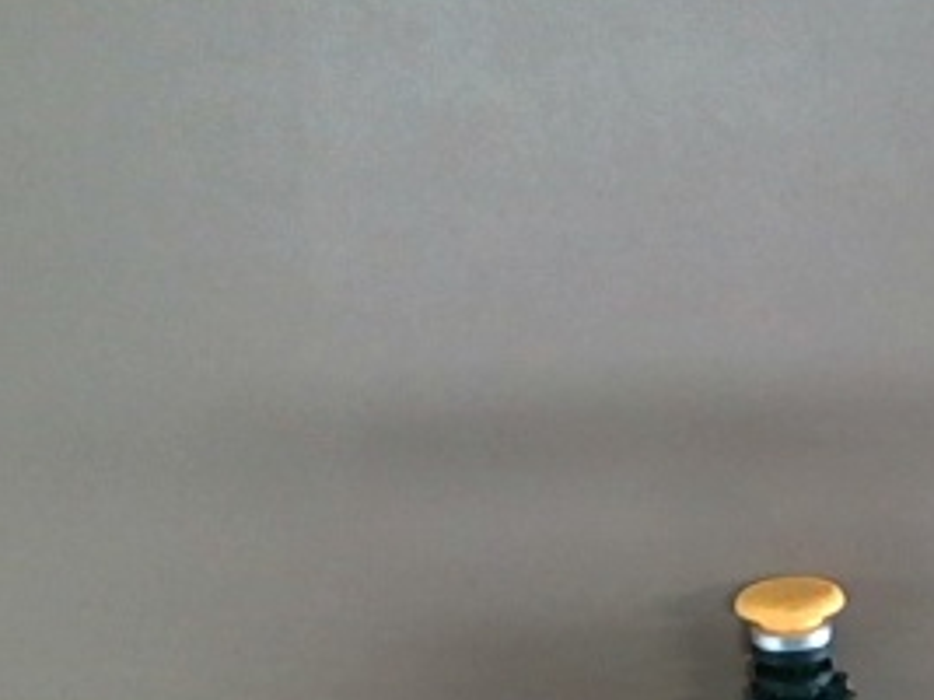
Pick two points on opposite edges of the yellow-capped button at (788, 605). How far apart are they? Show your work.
True size ≈ 3.7 cm
Edges: (736, 605), (841, 605)
Apparent size = 841 - 736 = 105 px
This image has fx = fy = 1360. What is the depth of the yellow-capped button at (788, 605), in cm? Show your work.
Distance from the camera = focal length × true size / apparent size = 1360 × 3.7 / 105 = 47.9 cm
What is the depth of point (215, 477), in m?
0.491
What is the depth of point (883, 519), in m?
0.498
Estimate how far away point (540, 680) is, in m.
0.510
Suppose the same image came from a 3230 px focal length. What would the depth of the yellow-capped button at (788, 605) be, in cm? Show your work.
Distance from the camera = focal length × true size / apparent size = 3230 × 3.7 / 105 = 113.8 cm
